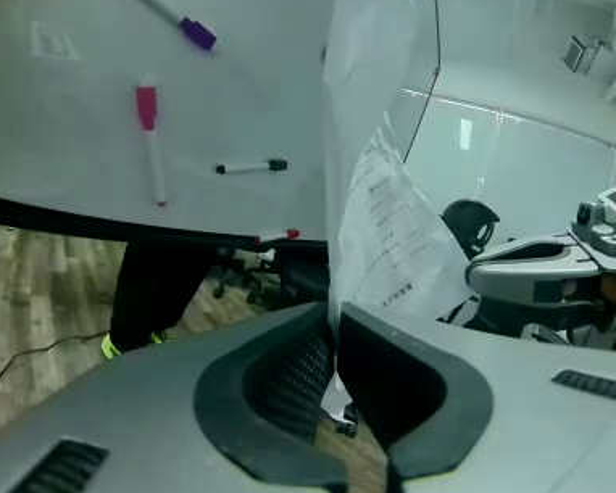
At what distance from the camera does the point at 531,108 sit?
60.64 inches

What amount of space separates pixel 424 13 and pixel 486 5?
2732mm

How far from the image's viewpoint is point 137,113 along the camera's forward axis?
16.0cm

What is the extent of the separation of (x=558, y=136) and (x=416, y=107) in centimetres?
205.7

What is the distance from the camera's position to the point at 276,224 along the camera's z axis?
1.321ft

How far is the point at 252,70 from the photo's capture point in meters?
0.218

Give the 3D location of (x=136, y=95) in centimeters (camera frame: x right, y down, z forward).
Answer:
(-14.2, -11.1, 15.1)

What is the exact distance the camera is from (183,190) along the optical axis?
0.235 metres

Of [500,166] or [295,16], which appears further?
[500,166]

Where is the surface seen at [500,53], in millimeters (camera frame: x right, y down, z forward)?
(2056, -1953, 1577)

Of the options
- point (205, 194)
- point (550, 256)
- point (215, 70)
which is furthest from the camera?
point (205, 194)

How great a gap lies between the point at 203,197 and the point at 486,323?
1952 millimetres

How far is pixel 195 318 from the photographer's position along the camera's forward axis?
1685 millimetres

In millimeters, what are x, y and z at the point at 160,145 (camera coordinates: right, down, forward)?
(-135, -84, 191)

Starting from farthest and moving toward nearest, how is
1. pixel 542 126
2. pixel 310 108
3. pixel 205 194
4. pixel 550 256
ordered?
1. pixel 542 126
2. pixel 310 108
3. pixel 205 194
4. pixel 550 256

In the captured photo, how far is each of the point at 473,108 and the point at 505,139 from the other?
0.463 metres

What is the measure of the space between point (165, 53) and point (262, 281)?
240.6cm

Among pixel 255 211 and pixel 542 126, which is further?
pixel 542 126

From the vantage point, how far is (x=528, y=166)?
5.430ft

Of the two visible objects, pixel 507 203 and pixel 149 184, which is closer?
pixel 149 184

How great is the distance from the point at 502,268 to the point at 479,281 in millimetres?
21

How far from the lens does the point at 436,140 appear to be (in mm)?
2104

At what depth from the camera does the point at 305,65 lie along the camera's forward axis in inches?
10.74
